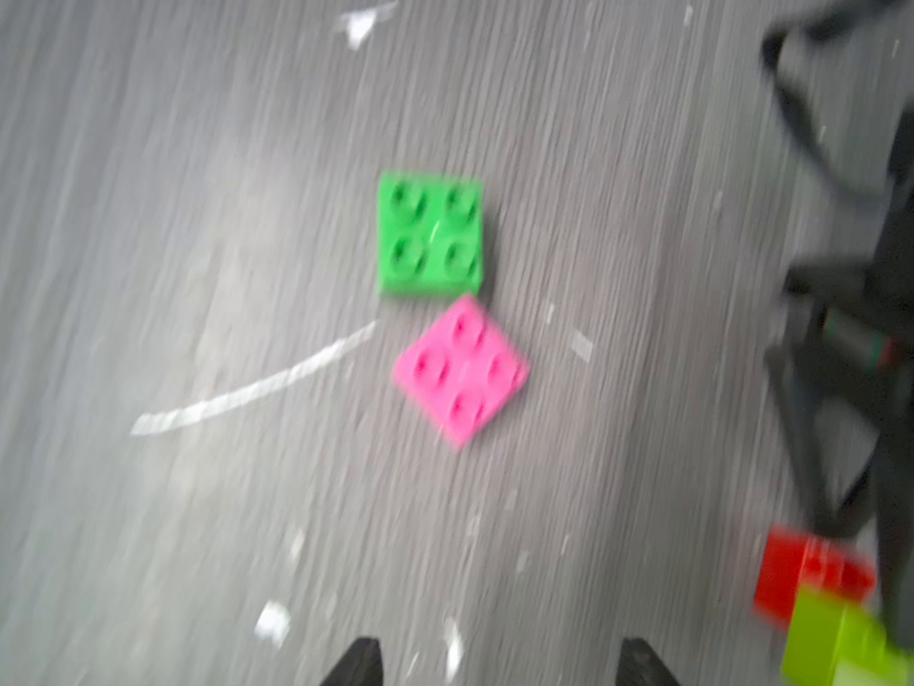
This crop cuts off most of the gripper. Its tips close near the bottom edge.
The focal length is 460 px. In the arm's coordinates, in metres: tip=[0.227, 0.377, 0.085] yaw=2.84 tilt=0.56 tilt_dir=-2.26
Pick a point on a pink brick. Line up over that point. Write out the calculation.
Pink brick: pixel (460, 372)
Going straight down, the gripper lands at: (473, 560)
Error right in the image: about -0.007 m
Error up in the image: about 0.061 m
Image right, in the arm's axes = (cos(yaw), sin(yaw)) = (cos(2.84), sin(2.84)) = (-0.955, 0.297)
Image up, in the arm's axes = (-sin(yaw), cos(yaw)) = (-0.297, -0.955)
Move = error right * image right + error up * image up = -0.007 * (-0.955, 0.297) + 0.061 * (-0.297, -0.955) = (-0.011, -0.060) m
Goal = tip + move = (0.227, 0.377) + (-0.011, -0.060) = (0.216, 0.317) m
Distance to move = sqrt((-0.011)^2 + (-0.060)^2) = 0.061 m
Lined up already (within 0.02 m)? 0.061 >= 0.02, so no
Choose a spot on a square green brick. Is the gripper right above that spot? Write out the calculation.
Square green brick: pixel (432, 212)
Going straight down, the gripper lands at: (473, 560)
Error right in the image: about -0.017 m
Error up in the image: about 0.106 m
Image right, in the arm's axes = (cos(yaw), sin(yaw)) = (cos(2.84), sin(2.84)) = (-0.955, 0.297)
Image up, in the arm's axes = (-sin(yaw), cos(yaw)) = (-0.297, -0.955)
Move = error right * image right + error up * image up = -0.017 * (-0.955, 0.297) + 0.106 * (-0.297, -0.955) = (-0.015, -0.106) m
Goal = tip + move = (0.227, 0.377) + (-0.015, -0.106) = (0.212, 0.271) m
Distance to move = sqrt((-0.015)^2 + (-0.106)^2) = 0.107 m
Lined up (within 0.02 m)? 0.107 >= 0.02, so no
